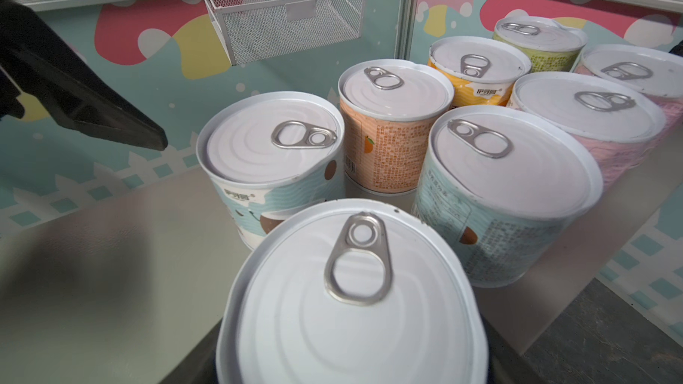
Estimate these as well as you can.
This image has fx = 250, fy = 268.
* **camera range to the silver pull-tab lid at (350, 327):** 72 millimetres
